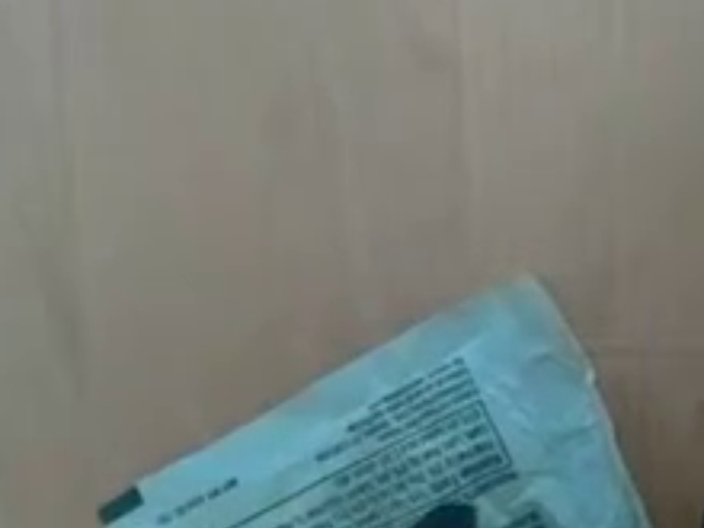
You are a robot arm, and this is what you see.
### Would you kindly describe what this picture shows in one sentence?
A pale blue-green packet with dark printed text lies on a light brown, wood-like surface, partly cut off by the bottom of the picture.

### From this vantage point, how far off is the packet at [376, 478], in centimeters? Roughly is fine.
11 centimeters

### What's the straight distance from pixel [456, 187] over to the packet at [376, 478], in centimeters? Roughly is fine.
3 centimeters

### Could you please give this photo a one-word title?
Packet

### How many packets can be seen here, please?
Just one packet

